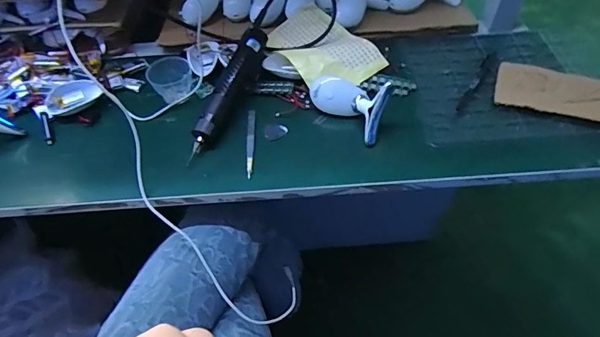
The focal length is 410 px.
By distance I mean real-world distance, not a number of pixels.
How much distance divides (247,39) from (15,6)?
370 millimetres

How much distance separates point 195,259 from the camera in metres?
0.52

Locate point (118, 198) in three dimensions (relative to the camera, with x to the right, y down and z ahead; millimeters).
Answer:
(-228, 38, 511)

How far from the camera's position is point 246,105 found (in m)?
0.60

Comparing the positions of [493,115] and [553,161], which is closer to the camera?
[553,161]

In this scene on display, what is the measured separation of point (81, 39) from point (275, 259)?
1.628ft

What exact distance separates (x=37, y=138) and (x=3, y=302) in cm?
38.6

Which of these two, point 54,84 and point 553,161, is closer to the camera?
point 553,161

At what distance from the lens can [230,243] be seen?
0.54 metres

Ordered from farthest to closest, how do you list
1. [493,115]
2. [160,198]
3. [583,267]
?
[583,267] > [493,115] > [160,198]

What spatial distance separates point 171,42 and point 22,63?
0.743 ft

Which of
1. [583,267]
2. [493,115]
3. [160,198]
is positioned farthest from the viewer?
[583,267]

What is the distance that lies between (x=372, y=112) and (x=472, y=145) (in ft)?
0.46

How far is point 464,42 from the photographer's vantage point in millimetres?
666

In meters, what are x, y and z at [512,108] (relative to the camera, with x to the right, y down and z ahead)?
(0.296, -0.084, 0.566)

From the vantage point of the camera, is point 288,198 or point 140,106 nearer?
point 288,198

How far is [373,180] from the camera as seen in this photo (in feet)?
1.67

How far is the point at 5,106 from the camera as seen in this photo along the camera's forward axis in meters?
0.60

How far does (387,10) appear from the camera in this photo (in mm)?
714

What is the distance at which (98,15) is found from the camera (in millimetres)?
664

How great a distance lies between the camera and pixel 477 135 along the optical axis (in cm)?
54.9

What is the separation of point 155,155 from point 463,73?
1.548ft

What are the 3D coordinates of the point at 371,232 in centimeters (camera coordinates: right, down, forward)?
(18.9, 16.9, 107.5)
